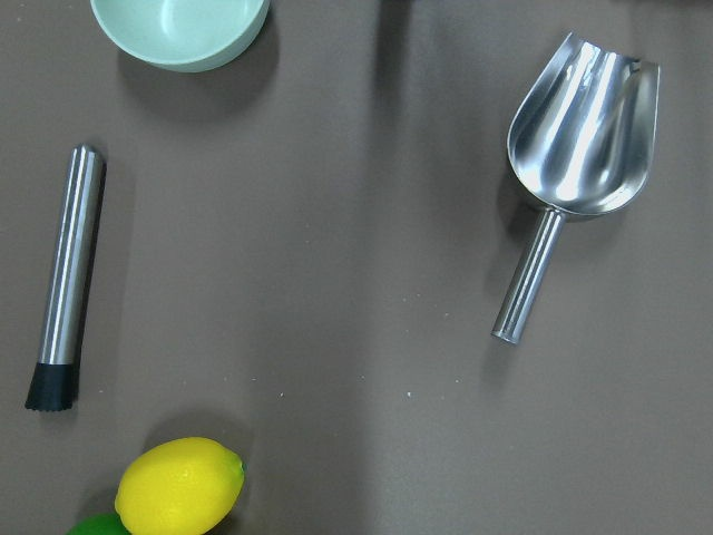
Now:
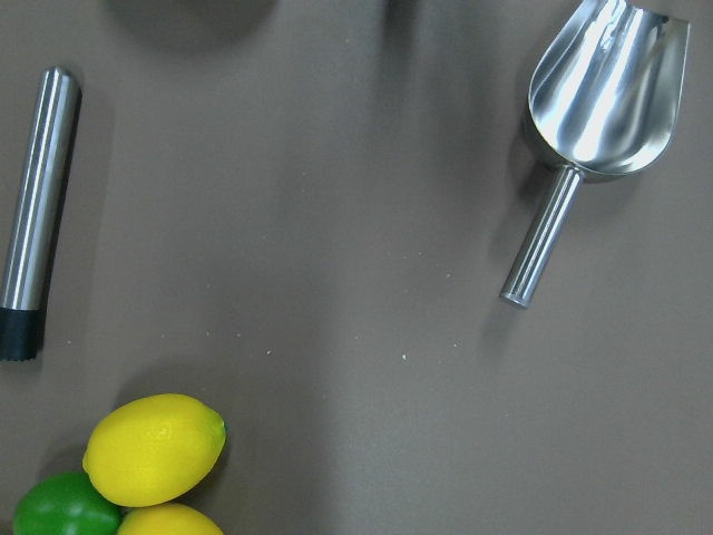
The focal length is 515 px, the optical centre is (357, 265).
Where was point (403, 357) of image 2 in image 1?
[408, 394]
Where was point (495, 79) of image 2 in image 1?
[479, 128]
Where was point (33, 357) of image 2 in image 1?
[69, 407]
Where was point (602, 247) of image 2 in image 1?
[593, 280]
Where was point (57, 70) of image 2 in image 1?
[84, 147]
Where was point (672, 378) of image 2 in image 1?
[672, 404]
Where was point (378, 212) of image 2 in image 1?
[377, 258]
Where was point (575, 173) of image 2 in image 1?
[556, 214]
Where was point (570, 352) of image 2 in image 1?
[569, 383]
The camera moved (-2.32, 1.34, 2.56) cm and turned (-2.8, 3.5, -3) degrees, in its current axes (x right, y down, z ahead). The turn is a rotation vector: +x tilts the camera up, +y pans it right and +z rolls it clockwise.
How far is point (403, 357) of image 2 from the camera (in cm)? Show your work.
Match in image 1: (408, 394)
Lens distortion: small
With the camera's turn undone = (408, 394) rotated by (2.8, -3.5, 3) degrees = (370, 369)
Disparity in x = 370 - 403 = -33 px
Pixels from centre = 370 - 357 = 13 px
Depth = (focal length * move right - pixels from centre * move ahead) / disparity = (515 * (-2.32) - 13 * 2.56) / (-33) = (-1194.8 - 33.28) / (-33) = -1228.08 / (-33) = 37.2 cm
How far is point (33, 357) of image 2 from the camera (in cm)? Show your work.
Match in image 1: (69, 407)
Lens distortion: small
With the camera's turn undone = (69, 407) rotated by (2.8, -3.5, 3) degrees = (23, 369)
Disparity in y = 369 - 357 = 12 px
Pixels from centre = 369 - 265 = 104 px
Depth = (focal length * move down - pixels from centre * move ahead) / disparity = (515 * 1.34 - 104 * 2.56) / 12 = (690.1 - 266.24) / 12 = 423.86 / 12 = 35.3 cm
